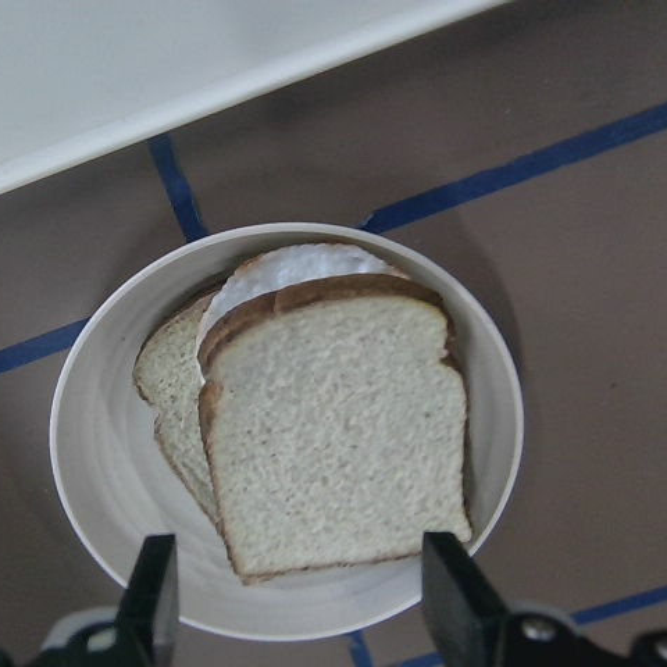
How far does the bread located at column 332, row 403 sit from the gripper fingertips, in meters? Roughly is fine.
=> 0.09 meters, roughly.
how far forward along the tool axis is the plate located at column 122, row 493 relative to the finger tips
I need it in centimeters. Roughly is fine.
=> About 13 centimeters.
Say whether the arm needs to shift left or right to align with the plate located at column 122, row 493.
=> Pretty sure it's left.
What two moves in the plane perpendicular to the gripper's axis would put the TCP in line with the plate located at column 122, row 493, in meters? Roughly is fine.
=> It's 0.07 meters left and 0.03 meters down in the gripper's frame.
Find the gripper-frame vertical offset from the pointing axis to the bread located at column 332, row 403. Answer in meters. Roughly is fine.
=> Go 0.02 meters up.
